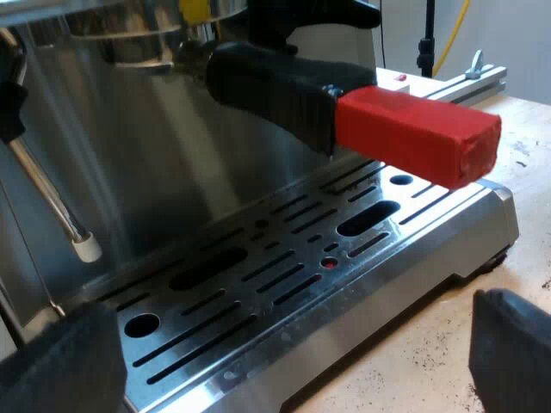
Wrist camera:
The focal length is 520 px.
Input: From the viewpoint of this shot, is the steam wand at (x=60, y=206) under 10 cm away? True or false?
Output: False.
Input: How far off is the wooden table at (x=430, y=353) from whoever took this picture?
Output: The depth is 32.3 cm.
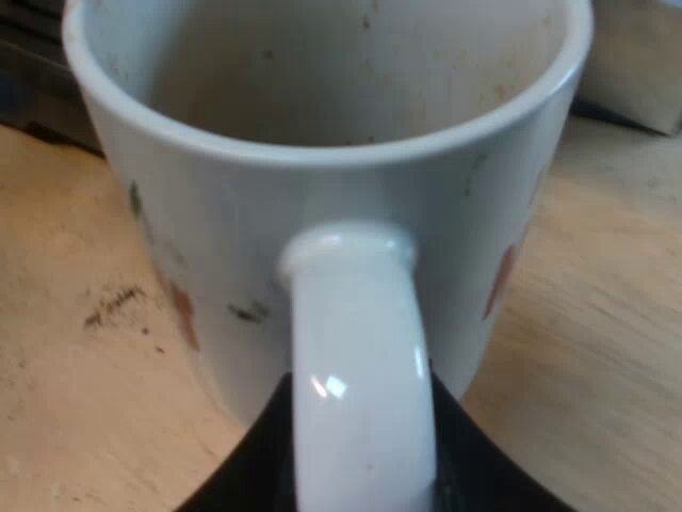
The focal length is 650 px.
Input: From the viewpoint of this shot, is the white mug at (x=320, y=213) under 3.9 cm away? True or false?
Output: False.
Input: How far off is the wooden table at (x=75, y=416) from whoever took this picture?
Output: The depth is 30.8 cm.
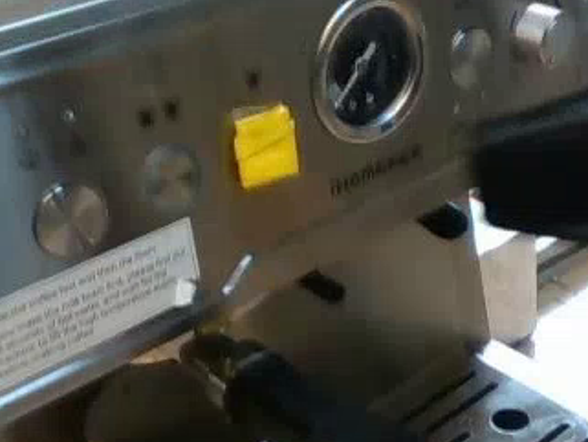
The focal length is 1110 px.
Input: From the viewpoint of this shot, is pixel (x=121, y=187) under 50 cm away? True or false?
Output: True.
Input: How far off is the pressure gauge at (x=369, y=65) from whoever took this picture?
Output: The depth is 33.3 cm.
